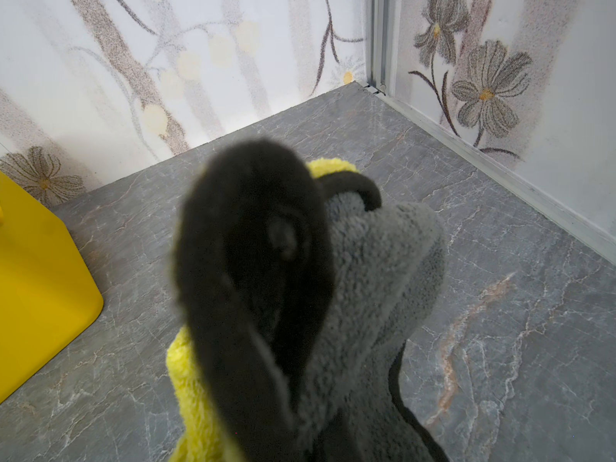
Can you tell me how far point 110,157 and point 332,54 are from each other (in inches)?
15.48

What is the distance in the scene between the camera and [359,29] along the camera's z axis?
1.356 feet

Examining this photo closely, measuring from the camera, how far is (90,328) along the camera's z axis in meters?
0.257

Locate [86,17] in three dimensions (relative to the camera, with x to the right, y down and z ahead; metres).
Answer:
(-0.273, -0.246, 0.296)

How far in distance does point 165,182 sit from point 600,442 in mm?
485

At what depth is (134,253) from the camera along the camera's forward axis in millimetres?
308

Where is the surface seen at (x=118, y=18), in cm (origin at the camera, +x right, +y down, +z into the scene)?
(-24.0, -25.1, 30.7)

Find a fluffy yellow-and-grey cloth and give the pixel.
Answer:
[378,280]

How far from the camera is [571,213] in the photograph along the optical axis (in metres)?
0.300

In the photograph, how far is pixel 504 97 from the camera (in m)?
0.325

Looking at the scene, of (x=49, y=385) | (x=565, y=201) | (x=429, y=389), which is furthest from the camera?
(x=565, y=201)

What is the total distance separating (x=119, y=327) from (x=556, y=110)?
19.42 inches

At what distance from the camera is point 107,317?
0.856 ft

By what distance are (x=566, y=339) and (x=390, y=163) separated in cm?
21.4

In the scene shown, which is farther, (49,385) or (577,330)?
(49,385)

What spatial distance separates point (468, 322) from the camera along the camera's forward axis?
0.210 m

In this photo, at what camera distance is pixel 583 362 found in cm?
18.6

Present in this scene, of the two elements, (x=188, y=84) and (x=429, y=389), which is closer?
(x=429, y=389)
